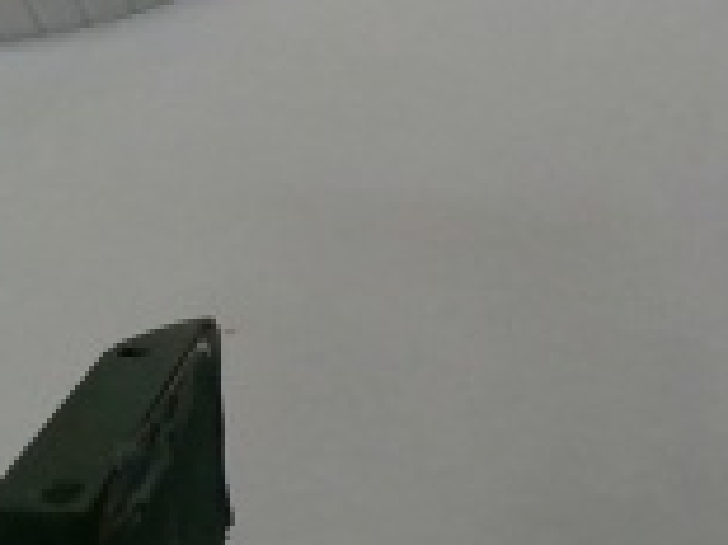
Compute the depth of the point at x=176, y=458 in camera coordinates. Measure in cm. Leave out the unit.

8.3

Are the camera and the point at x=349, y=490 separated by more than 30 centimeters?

nope

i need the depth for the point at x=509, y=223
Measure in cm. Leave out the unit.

17.7

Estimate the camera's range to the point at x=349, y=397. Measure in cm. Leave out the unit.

16.2

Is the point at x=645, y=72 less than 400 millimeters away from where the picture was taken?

yep

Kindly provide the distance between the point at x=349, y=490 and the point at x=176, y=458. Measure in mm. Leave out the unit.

72

